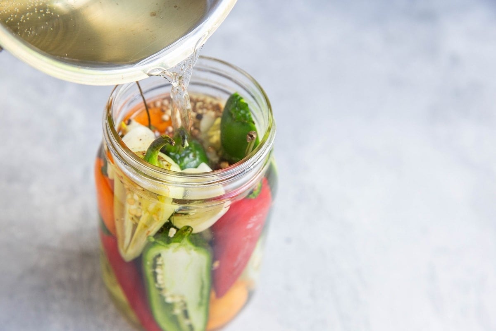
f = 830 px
I'd like the distance from the camera to the jar rim. A rough figure will do. Write numbers in words. -> Three hundred eighty-four millimetres
Depth estimate for the orange pepper near x=104, y=197, please. A rough figure will do. Write numbers in words. -> Four hundred thirty millimetres
Tell me the distance between the camera and the pepper stem near x=145, y=105. A rough figure will do. Write numbers in words. -> Four hundred thirty-one millimetres
What distance separates the pepper stem near x=145, y=105 from the jar rim near x=191, y=176? A rough figure will do. Write numbers in words. -> Sixty-five millimetres
What distance is the red pepper near x=238, y=236 from the camera at? A rough figure will do. Write numbers in words. -> Four hundred twenty-four millimetres
Estimate depth: point x=67, y=34. A rough figure will do. Write numbers in words. -> Three hundred sixty-eight millimetres
Give me the range from the camera to point x=352, y=229. A rough figure will do. Write numbers in words. -> Five hundred fifty-one millimetres
Depth of point x=182, y=226 from the viewer? A rough figure will do. Write numbers in words. -> Four hundred three millimetres
